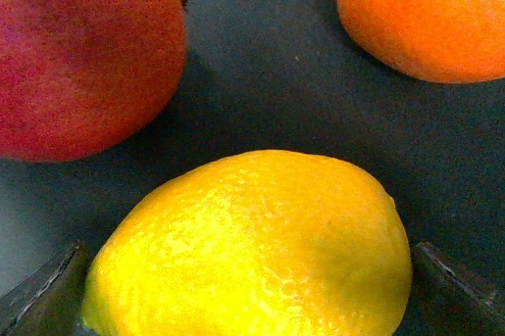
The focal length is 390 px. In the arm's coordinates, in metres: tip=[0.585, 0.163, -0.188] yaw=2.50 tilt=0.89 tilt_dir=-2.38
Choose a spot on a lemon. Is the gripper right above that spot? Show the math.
Lemon: pixel (249, 273)
Spot straight below the gripper: (245, 257)
Gap right in the image ≈ -0.005 m
Gap up in the image ≈ -0.006 m
Image right, in the arm's axes = (cos(yaw), sin(yaw)) = (cos(2.50), sin(2.50)) = (-0.801, 0.598)
Image up, in the arm's axes = (-sin(yaw), cos(yaw)) = (-0.598, -0.801)
Move = gap right × image right + gap up × image up = -0.005 × (-0.801, 0.598) + (-0.006) × (-0.598, -0.801) = (0.008, 0.002) m
Goal = tip + move = (0.585, 0.163) + (0.008, 0.002) = (0.593, 0.165) m
Distance to move = √(0.008² + 0.002²) = 0.008 m
Lined up (within 0.02 m)? 0.008 < 0.02, so yes
